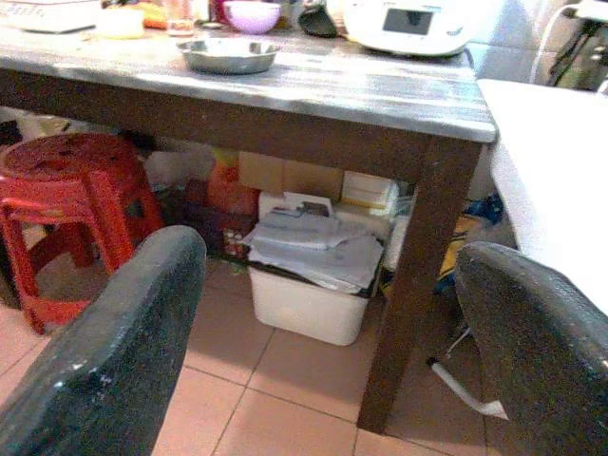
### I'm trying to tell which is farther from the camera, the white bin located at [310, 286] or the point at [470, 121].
the white bin located at [310, 286]

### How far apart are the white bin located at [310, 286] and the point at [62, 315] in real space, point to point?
roughly 24 in

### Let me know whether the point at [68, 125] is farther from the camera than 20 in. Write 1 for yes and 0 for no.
1

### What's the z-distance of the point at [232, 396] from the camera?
roughly 35 in

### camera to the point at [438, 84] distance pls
roughly 24 in

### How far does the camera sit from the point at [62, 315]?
roughly 37 in

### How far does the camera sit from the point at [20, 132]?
roughly 47 in

